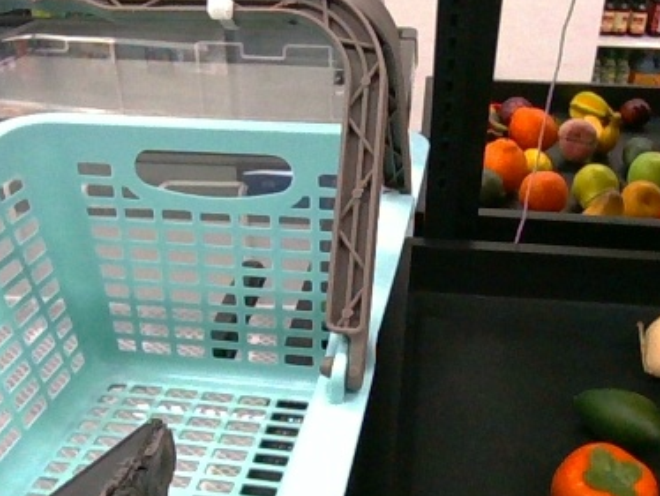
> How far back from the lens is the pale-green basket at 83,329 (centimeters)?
About 52.7 cm
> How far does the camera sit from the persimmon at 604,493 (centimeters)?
About 54.5 cm
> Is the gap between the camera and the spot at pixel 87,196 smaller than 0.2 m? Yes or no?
No
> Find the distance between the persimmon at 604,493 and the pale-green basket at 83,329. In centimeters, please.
About 42.7 cm
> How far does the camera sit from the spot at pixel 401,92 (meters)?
About 0.245 m
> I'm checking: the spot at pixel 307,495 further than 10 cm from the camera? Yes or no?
Yes
